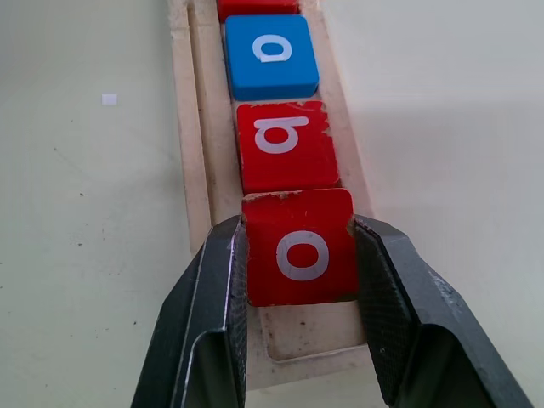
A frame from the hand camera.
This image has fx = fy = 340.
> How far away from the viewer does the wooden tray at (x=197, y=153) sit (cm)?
~11.1cm.
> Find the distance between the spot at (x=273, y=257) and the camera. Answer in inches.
~3.6in.
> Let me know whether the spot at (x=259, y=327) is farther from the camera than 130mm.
No.
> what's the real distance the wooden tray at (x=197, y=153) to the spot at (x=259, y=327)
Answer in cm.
~5.8cm.
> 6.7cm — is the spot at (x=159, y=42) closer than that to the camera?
No.
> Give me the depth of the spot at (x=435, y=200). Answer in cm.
~11.5cm.
